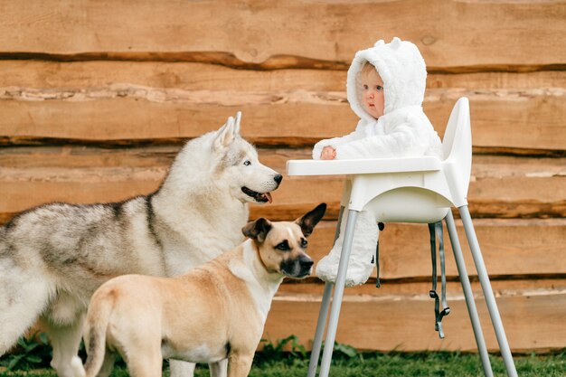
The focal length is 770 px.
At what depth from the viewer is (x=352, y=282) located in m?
3.33

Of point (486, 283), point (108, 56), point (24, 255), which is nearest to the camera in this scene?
point (486, 283)

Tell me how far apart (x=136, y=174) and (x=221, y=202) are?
3.19ft

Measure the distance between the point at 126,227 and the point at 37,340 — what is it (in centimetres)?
128

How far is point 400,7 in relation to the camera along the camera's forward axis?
194 inches

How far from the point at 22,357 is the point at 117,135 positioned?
153cm

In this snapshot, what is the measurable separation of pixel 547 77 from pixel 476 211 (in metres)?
1.00

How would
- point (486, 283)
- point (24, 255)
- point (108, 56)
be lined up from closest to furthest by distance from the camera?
point (486, 283)
point (24, 255)
point (108, 56)

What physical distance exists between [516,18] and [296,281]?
223 cm

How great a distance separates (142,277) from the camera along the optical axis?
3219 mm

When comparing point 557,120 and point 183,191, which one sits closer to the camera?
point 183,191

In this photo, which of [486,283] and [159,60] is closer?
[486,283]

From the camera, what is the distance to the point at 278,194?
4941 millimetres

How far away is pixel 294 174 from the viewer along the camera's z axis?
3.25 metres

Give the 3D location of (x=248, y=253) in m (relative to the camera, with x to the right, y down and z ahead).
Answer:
(-0.16, 0.30, 3.58)

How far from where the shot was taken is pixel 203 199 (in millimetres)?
4148

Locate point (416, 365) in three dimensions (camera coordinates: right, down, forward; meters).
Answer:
(0.84, 1.12, 4.86)

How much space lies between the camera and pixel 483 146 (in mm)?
5039

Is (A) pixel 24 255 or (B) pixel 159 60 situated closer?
(A) pixel 24 255

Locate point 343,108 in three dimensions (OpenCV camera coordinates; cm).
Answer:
(39, -52, 495)

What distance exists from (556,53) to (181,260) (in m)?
2.80

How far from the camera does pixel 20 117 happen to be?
15.8ft

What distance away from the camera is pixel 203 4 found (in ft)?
15.9
